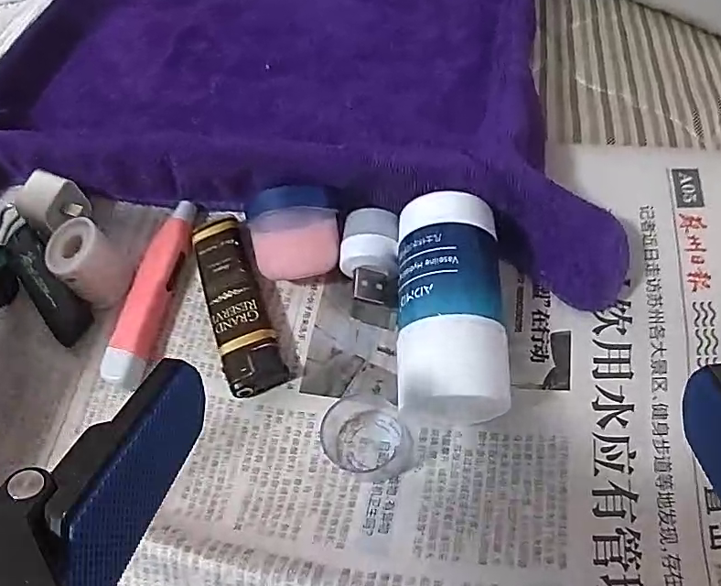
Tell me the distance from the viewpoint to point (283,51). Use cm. Its depth is about 29.5 centimeters.
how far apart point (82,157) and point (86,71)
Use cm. About 12.3 centimeters, straight-line.
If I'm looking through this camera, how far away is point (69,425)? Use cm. About 21.1 centimeters.
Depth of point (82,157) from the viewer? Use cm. I'd say 24.5 centimeters.
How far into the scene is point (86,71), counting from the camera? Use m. Point (86,71) sits about 0.324 meters away.
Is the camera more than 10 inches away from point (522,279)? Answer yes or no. No.
